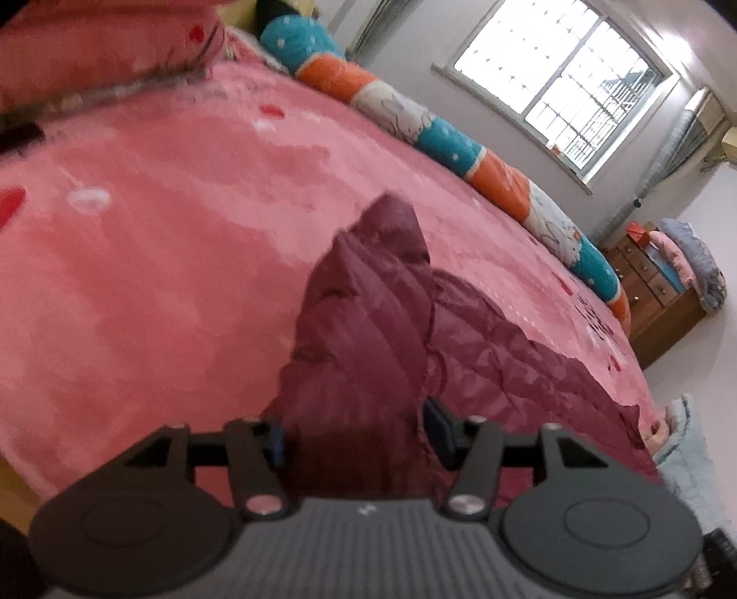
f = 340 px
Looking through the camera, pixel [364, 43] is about 1.69 m away.
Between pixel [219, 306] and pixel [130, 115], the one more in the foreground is pixel [219, 306].
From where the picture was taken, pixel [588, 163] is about 1.91 m away.
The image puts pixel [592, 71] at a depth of 1.51 m.
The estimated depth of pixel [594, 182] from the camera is 1.90 m.
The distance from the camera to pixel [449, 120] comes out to 1.97 m.
